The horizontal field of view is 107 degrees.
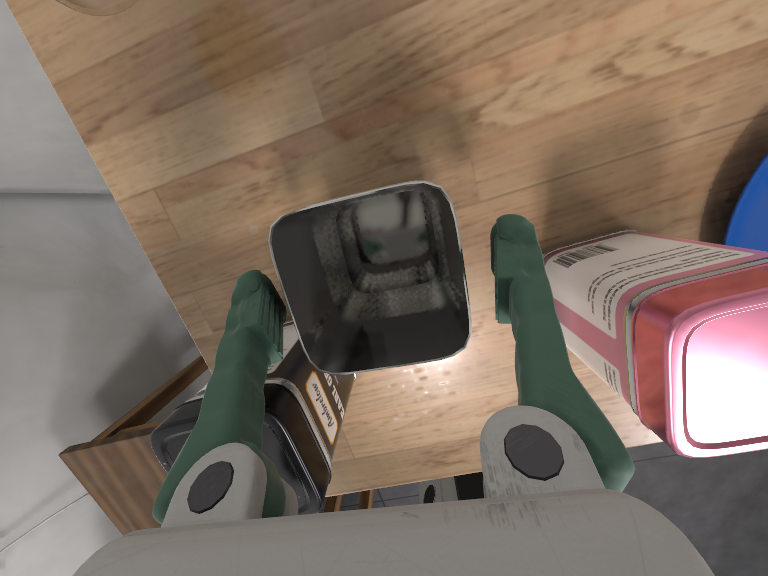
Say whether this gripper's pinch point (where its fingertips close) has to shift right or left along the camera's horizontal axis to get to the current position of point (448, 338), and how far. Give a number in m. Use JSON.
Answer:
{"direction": "right", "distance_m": 0.033}

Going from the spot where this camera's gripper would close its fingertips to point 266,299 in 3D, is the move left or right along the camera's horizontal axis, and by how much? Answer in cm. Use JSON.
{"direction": "left", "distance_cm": 4.8}

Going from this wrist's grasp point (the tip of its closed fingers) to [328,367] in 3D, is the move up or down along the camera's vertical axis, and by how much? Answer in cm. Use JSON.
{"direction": "down", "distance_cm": 4.5}

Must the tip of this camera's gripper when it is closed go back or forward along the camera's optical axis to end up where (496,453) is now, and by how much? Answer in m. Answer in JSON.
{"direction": "back", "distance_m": 0.084}

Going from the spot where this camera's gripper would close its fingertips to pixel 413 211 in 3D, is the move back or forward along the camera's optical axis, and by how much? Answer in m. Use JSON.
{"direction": "forward", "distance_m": 0.075}

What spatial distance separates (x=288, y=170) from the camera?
210mm

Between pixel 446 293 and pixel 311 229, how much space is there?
0.088 metres

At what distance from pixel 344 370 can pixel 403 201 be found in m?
0.132

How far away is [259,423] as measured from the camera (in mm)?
88

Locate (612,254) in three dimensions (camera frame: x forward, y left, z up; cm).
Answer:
(17.2, -13.8, 2.0)

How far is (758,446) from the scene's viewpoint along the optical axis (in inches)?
4.74

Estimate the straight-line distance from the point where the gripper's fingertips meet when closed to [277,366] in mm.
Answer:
89

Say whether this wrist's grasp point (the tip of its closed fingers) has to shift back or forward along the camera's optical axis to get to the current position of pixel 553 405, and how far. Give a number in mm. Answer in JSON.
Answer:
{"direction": "back", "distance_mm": 77}

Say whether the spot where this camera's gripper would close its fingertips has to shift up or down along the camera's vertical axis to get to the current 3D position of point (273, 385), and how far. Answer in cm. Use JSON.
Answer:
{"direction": "down", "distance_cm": 6.0}

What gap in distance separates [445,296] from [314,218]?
0.090 meters

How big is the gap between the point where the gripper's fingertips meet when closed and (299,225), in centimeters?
4.4

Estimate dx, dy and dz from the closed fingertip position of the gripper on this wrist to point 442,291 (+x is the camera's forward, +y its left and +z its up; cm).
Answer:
(5.2, -4.1, -1.1)

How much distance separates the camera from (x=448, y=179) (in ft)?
0.671

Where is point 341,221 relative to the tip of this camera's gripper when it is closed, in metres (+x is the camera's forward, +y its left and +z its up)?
(0.080, 0.030, 0.041)

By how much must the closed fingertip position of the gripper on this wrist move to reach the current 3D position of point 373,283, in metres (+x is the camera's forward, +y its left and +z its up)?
(0.094, 0.006, -0.005)
